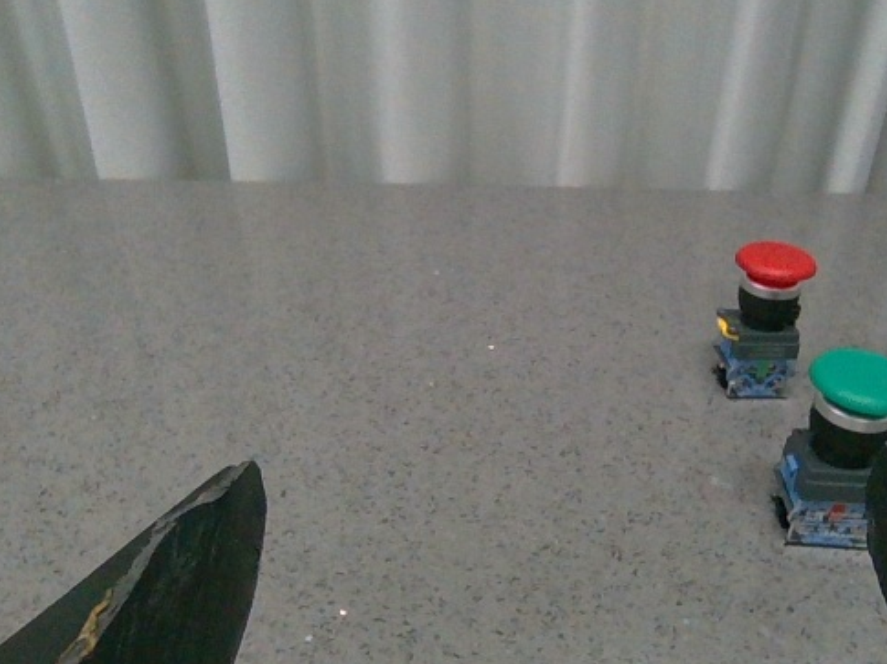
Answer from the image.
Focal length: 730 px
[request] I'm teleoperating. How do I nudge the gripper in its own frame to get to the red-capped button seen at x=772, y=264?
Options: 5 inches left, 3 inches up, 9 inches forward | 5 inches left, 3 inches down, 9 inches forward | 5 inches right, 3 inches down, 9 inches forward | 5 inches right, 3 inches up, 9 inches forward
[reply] 5 inches right, 3 inches down, 9 inches forward
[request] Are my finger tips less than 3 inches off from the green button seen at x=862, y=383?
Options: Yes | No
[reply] No
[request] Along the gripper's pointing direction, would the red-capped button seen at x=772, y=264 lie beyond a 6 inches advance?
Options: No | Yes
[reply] Yes
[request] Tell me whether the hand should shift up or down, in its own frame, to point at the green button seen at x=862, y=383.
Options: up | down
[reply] down
